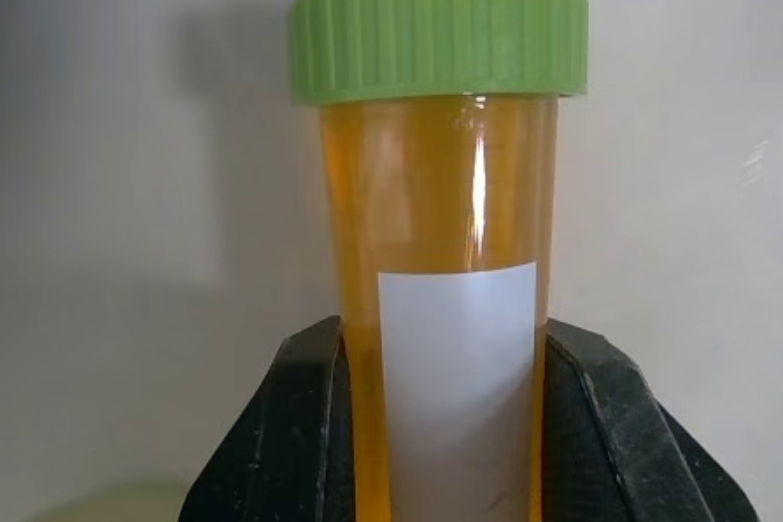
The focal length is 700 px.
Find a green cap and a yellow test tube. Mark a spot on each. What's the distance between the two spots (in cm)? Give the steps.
Green cap: pixel (458, 28), depth: about 7.0 cm
Yellow test tube: pixel (435, 72), depth: about 7.0 cm
Gap across the image: about 0.5 cm
Depth gap = 7.0 - 7.0 = 0.0 cm
Straight-line distance = sqrt(gap across the image^2 + depth gap^2) = sqrt(0.5^2 + 0.0^2) = 0.5 cm
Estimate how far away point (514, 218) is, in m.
0.08
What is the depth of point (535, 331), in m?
0.08
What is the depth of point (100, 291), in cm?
11.1
